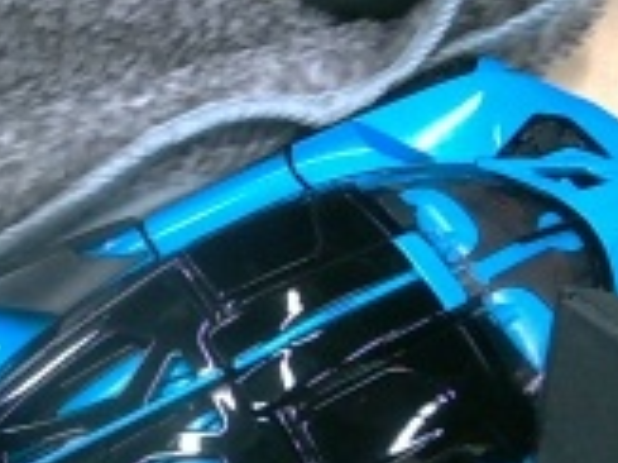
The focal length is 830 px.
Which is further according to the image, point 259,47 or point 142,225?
point 259,47

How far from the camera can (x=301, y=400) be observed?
0.103m

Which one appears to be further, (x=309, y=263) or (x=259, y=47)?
(x=259, y=47)

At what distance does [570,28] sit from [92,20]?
8.1 cm

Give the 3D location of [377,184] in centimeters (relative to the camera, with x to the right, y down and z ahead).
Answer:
(0.9, -0.7, 12.6)

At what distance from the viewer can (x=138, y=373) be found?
101 mm

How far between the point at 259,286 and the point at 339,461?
2.5 cm

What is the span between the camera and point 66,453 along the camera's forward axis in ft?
0.306

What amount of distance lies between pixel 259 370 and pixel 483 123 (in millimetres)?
58

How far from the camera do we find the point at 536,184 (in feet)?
0.436

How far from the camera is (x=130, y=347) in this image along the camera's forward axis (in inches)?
4.03

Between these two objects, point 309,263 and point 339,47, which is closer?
point 309,263

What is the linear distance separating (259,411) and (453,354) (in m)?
0.027

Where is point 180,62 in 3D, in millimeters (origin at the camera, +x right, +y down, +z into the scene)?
(-21, -27, 134)

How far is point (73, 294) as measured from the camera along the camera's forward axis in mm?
106

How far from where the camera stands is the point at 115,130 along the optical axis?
5.07 inches

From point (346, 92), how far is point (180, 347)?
0.056 metres

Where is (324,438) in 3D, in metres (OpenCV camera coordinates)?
(0.002, 0.025, 0.102)

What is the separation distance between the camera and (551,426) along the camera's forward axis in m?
0.096

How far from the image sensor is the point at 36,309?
104mm
